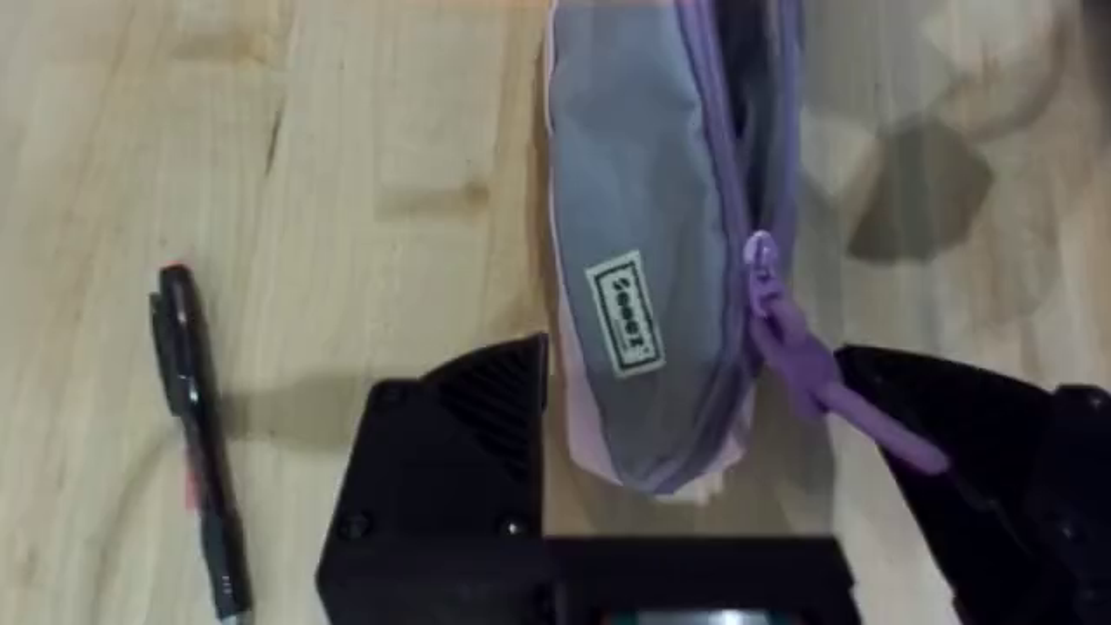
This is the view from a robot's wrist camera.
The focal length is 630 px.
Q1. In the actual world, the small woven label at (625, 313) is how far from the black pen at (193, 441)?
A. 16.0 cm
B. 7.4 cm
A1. A. 16.0 cm

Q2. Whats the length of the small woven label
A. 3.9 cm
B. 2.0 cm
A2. A. 3.9 cm

